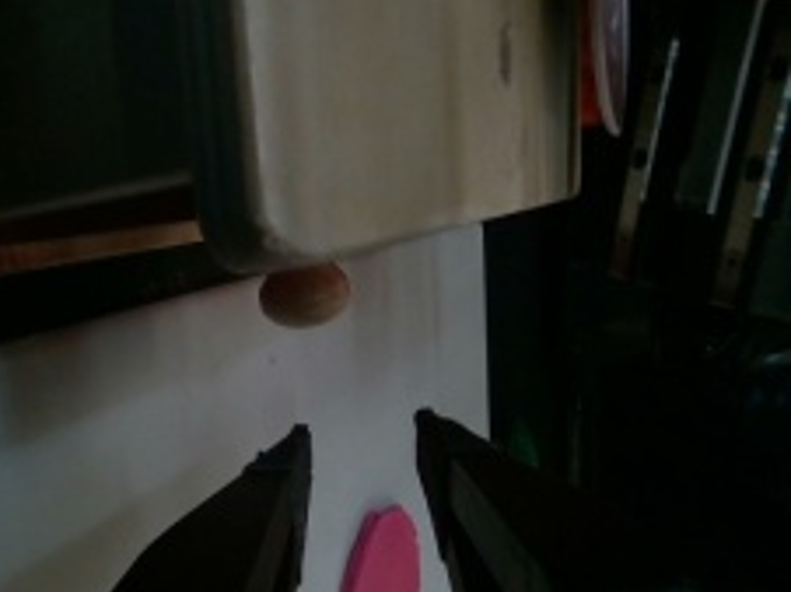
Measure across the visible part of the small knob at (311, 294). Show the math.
Real size ≈ 2.2 cm
Edge pixels: (265, 307), (346, 286)
Size in pixels = √((346 − 265)² + (307 − 286)²) = 84 px
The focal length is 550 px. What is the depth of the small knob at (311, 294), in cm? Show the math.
Depth = focal length × real size ÷ size in pixels = 550 × 2.2 ÷ 84 = 14.4 cm
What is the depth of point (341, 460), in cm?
25.9
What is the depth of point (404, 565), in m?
0.307
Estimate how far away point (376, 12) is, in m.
0.065
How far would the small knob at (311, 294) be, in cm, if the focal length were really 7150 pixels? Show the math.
Depth = focal length × real size ÷ size in pixels = 7150 × 2.2 ÷ 84 = 187.3 cm
